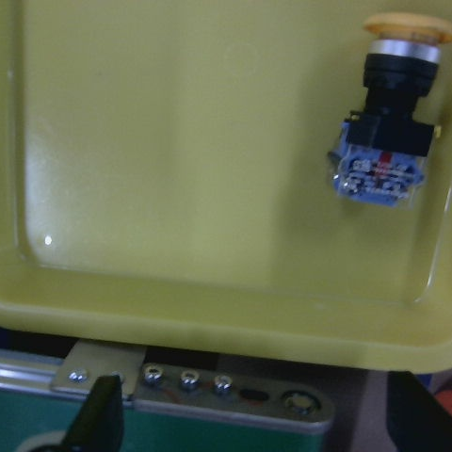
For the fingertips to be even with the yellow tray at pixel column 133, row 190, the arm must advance 7.7 centimeters.
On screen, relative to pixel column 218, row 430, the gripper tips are higher.
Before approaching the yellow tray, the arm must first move 5.7 centimeters to the left and 6.8 centimeters up.
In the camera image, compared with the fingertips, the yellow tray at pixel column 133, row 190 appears higher.
